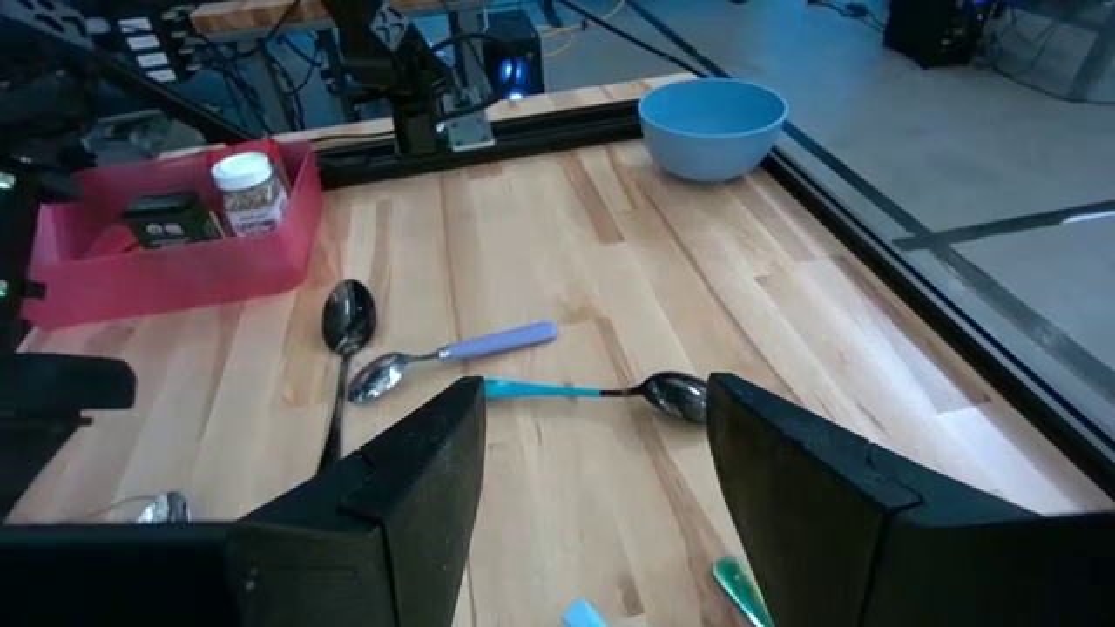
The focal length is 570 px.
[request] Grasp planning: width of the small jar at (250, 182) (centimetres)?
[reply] 5.2 centimetres.
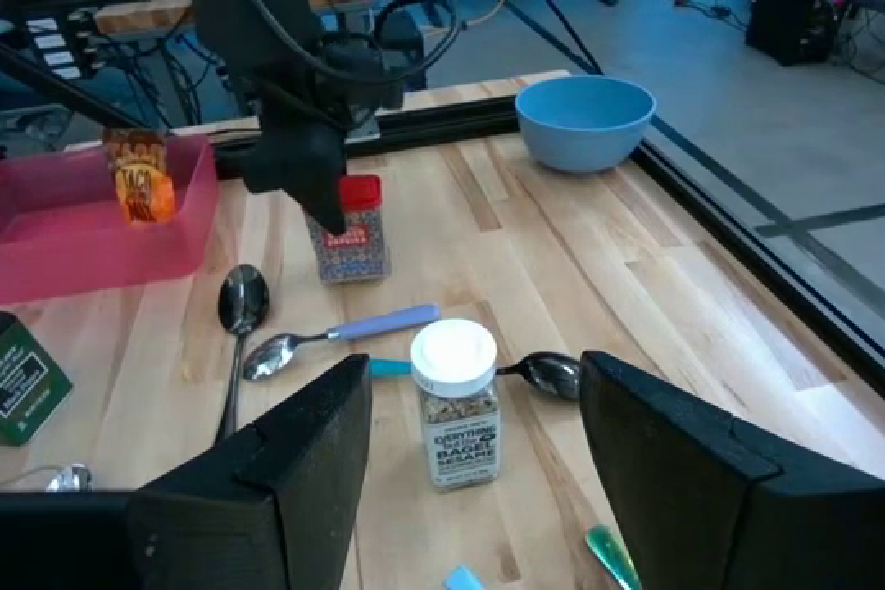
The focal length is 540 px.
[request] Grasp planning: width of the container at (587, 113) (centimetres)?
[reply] 13.0 centimetres.
